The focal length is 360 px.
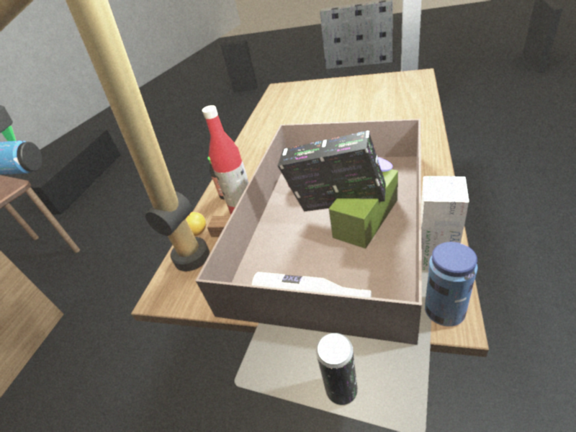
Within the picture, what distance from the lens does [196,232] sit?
0.940 metres

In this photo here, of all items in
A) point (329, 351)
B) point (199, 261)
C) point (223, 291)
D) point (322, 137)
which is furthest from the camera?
point (322, 137)

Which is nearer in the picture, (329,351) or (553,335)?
(329,351)

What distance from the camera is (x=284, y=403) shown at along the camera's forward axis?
1193 millimetres

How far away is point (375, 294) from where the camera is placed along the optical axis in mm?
729

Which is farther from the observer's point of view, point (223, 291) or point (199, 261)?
point (199, 261)

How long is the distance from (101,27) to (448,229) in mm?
651

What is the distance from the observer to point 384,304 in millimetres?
585

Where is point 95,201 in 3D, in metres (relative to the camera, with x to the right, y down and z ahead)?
(-1.249, -0.096, 2.357)

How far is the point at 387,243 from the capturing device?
2.704 ft

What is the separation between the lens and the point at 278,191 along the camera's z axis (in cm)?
104.7

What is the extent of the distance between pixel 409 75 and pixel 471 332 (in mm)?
1170

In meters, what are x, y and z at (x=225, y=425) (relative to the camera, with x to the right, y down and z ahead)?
(-0.201, 0.676, 1.175)

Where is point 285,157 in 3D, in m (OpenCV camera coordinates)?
(-0.006, -0.129, 0.799)

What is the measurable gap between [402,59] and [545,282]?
127.9 cm

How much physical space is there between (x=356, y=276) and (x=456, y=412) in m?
0.661

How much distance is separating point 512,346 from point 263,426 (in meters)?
0.851

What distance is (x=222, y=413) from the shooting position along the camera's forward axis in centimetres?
120.4

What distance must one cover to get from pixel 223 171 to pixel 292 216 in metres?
0.212

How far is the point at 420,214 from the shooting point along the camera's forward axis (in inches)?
27.94

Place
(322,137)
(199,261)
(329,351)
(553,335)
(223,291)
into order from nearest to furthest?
(329,351)
(223,291)
(199,261)
(322,137)
(553,335)

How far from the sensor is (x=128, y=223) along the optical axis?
210.6cm
